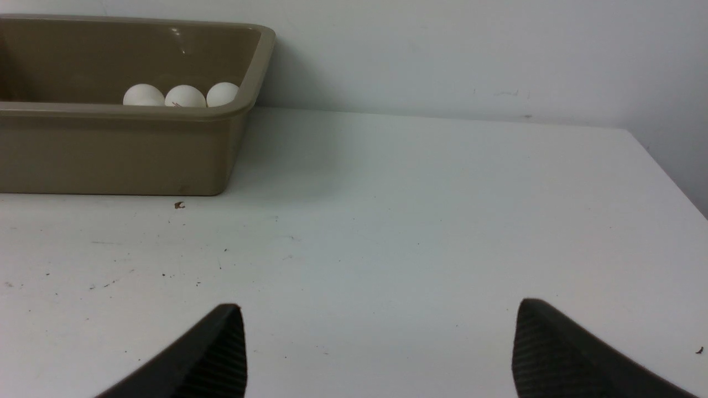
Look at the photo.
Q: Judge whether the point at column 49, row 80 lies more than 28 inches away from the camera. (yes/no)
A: No.
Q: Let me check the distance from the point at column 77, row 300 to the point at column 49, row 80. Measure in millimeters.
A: 322 millimeters.
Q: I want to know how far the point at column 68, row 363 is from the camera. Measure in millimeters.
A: 291 millimeters.
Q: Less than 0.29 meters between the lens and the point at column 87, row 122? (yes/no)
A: No.
